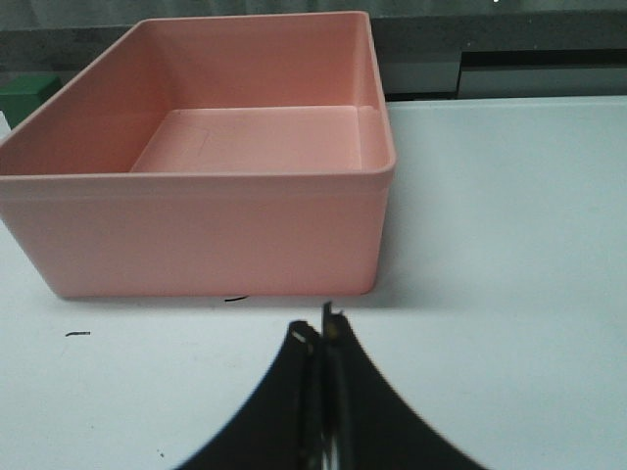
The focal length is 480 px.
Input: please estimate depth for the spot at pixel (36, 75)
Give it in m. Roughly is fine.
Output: 0.54
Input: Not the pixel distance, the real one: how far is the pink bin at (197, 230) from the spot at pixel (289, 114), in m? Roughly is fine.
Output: 0.29
